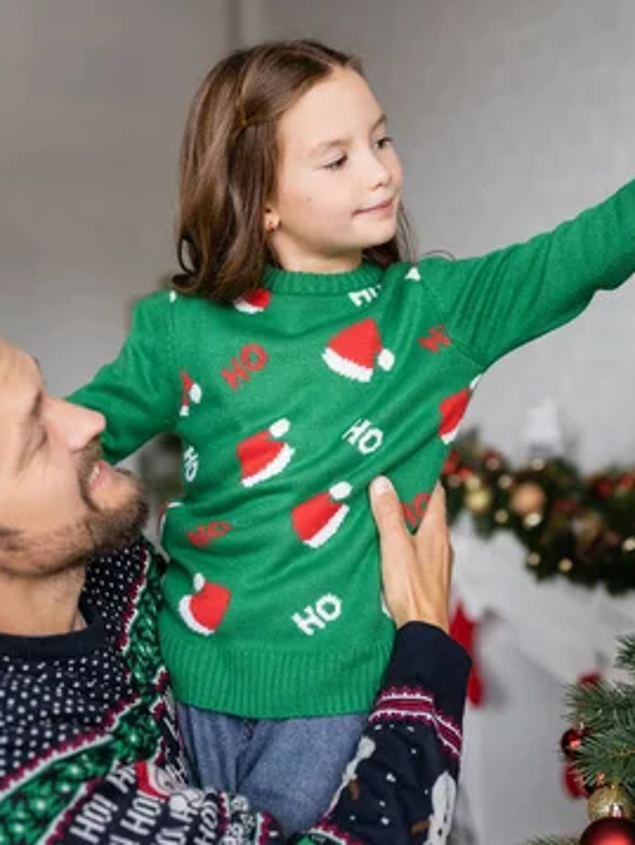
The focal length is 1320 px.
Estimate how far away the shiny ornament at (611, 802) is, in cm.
115.9
